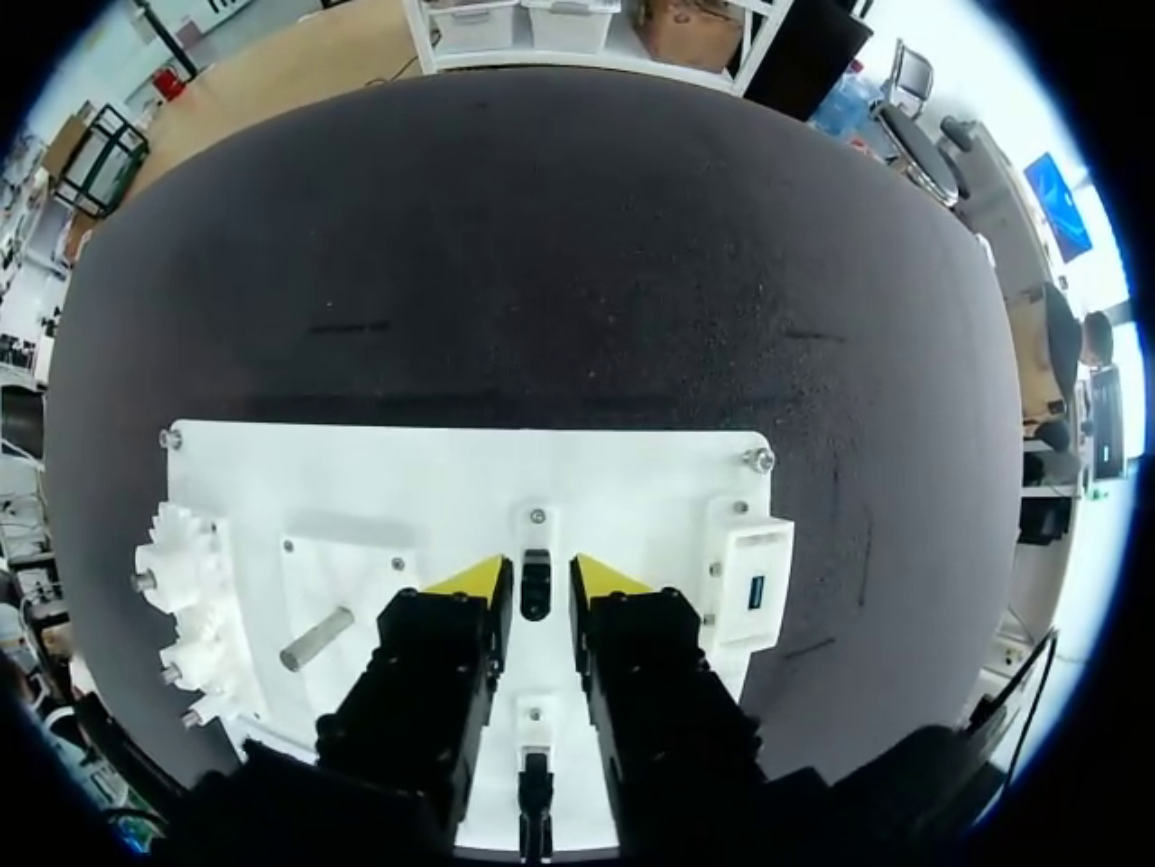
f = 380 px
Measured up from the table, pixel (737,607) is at 28 mm.
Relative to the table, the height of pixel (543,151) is 0 mm.
